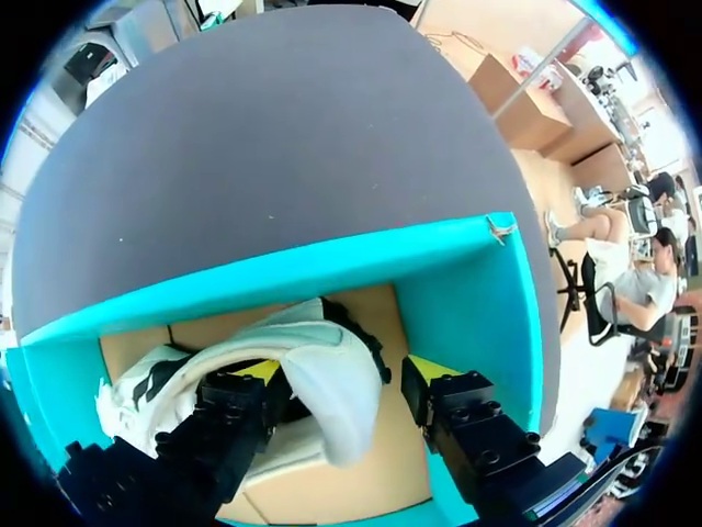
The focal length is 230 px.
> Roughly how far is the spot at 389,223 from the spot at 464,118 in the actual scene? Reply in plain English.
I get 20.9 cm.
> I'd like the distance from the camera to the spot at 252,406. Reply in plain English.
Depth: 6.7 cm.
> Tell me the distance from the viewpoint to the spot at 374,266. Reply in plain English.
6.1 cm.
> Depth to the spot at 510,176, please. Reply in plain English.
The depth is 23.5 cm.
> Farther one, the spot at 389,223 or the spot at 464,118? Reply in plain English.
The spot at 464,118.
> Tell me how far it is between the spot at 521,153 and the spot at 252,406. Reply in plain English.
approx 198.1 cm
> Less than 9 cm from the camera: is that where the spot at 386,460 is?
no
